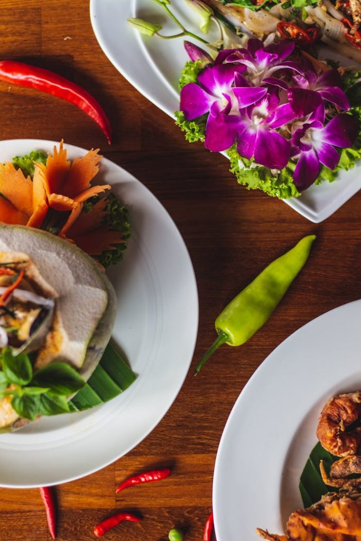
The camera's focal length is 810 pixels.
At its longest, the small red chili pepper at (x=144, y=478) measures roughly 4.6 centimetres.
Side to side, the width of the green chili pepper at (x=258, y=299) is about 2.8 centimetres.
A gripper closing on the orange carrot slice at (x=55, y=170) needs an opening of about 2.1 centimetres.
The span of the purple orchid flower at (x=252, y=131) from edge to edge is 5.9 centimetres.
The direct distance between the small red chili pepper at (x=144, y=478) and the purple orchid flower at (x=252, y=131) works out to 28.2 centimetres.
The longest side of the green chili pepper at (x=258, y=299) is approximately 14.0 centimetres.
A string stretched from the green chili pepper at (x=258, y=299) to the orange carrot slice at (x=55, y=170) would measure 18.1 centimetres.
